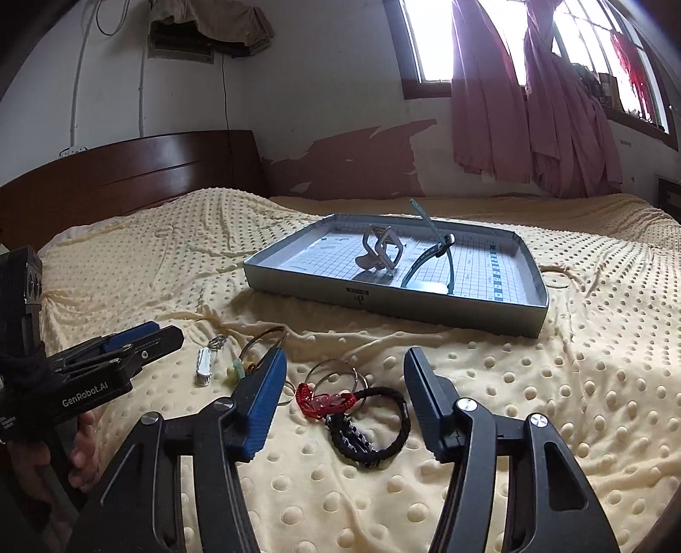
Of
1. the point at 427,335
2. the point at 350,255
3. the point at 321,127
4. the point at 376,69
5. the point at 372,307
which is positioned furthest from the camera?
the point at 321,127

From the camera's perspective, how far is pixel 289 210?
28.72 inches

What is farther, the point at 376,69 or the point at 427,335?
the point at 376,69

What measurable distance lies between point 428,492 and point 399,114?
1.294 metres

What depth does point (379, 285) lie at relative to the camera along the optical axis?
0.762 feet

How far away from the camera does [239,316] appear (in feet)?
0.922

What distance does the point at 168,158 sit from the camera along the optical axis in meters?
0.795

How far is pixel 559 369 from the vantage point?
134 millimetres

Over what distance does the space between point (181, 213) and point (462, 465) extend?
724mm

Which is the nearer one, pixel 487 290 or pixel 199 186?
pixel 487 290

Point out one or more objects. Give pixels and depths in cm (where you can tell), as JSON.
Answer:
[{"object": "teal watch strap", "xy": [428, 253], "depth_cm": 22.8}, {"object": "silver clip", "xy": [204, 366], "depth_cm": 21.5}, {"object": "dark wooden headboard", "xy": [128, 170]}, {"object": "black bracelet", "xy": [370, 426]}, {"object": "red bracelet", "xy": [321, 400]}, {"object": "grey tray", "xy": [383, 302], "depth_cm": 23.8}]

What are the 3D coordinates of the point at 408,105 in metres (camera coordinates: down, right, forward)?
(-0.833, 0.306, 0.959)

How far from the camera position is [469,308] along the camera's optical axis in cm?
19.9

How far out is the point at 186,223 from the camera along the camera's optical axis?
0.553m

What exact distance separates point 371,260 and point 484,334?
0.164 m

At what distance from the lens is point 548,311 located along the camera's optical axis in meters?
0.207

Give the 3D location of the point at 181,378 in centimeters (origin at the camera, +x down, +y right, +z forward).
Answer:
(8.1, -14.3, 19.1)
